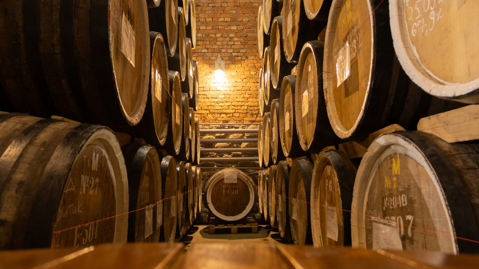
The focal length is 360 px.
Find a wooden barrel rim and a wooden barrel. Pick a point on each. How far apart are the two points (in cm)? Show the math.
Wooden barrel rim: pixel (311, 100), depth ≈ 224.7 cm
Wooden barrel: pixel (156, 96), depth ≈ 241.9 cm
Offset in the image plane ≈ 102.0 cm
Depth offset = 241.9 − 224.7 = 17.2 cm
Total distance = √(offset in the image plane² + depth offset²) = √(102.0² + 17.2²) = 103.4 cm
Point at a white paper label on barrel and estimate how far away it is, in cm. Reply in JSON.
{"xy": [128, 40], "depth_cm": 175.1}
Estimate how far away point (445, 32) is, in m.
1.09
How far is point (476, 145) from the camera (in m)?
1.15
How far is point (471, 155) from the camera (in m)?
1.12
